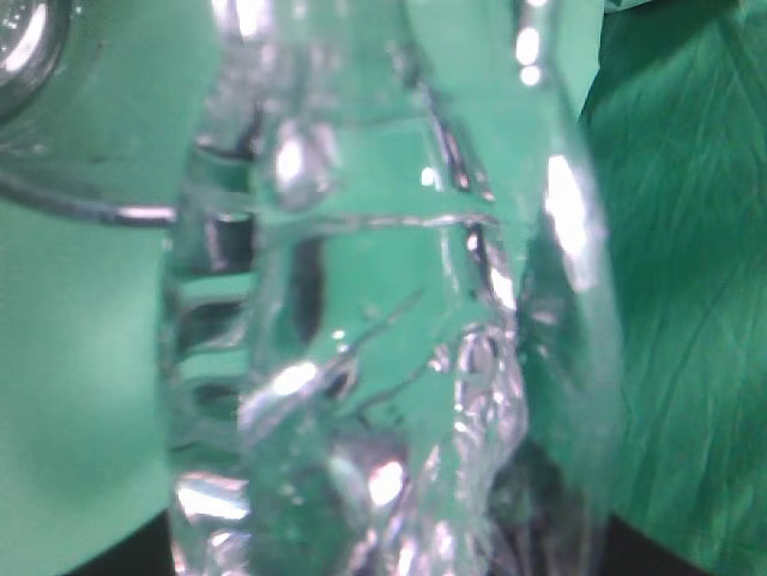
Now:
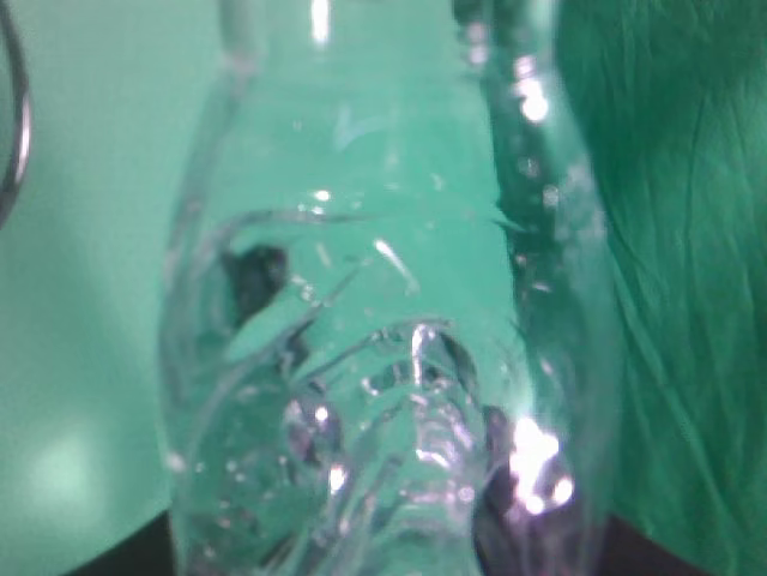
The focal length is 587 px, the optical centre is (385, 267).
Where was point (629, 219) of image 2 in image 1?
[628, 342]
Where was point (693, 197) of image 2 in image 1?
[693, 349]
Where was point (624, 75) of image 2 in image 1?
[676, 213]
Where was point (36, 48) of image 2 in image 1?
out of view
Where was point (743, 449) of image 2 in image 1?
out of view
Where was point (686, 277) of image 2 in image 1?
[657, 417]
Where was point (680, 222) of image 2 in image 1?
[672, 366]
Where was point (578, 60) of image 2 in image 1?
[639, 180]
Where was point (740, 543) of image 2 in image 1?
out of view
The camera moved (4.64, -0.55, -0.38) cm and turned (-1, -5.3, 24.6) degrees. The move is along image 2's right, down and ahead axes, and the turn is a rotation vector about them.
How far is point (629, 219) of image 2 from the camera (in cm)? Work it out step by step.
Same point in image 1: (628, 342)
Lens distortion: small
Corrected for the turn = (628, 342) rotated by (1, 5.3, -24.6) degrees = (700, 211)
Shift in x = 700 - 629 = 71 px
Pixels from centre = 700 - 385 = 315 px
Depth = (focal length × move right - pixels from centre × move ahead) / shift = (587 × 4.64 - 315 × (-0.38)) / 71 = (2723.68 - (-119.7)) / 71 = 2843.38 / 71 = 40.0 cm
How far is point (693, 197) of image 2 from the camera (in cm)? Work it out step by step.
Same point in image 1: (693, 349)
Lens distortion: small
Corrected for the turn = (693, 349) rotated by (1, 5.3, -24.6) degrees = (769, 188)
Shift in x = 769 - 693 = 76 px
Pixels from centre = 769 - 385 = 384 px
Depth = (focal length × move right - pixels from centre × move ahead) / shift = (587 × 4.64 - 384 × (-0.38)) / 76 = (2723.68 - (-145.92)) / 76 = 2869.6 / 76 = 37.8 cm
